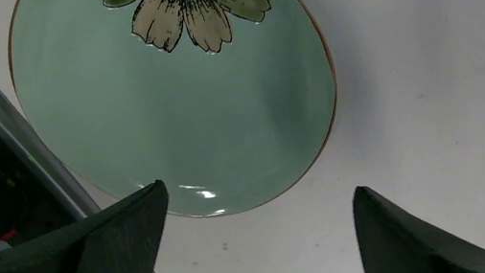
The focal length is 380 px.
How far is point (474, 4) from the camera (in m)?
0.215
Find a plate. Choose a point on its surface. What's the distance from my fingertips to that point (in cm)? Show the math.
Where the fingertips would meet: pixel (258, 191), depth ≈ 14.9 cm
Plate: pixel (170, 62), depth ≈ 23.6 cm
Forward = object depth − fingertip depth = 23.6 − 14.9 = 8.7 cm
Right of the fingertips ≈ -5.9 cm
Down from the fingertips ≈ -7.1 cm
Total distance = √(forward² + right² + down²) = √(8.7² + (-5.9)² + (-7.1)²) = 12.7 cm
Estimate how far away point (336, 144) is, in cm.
27.5
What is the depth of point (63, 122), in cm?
25.4
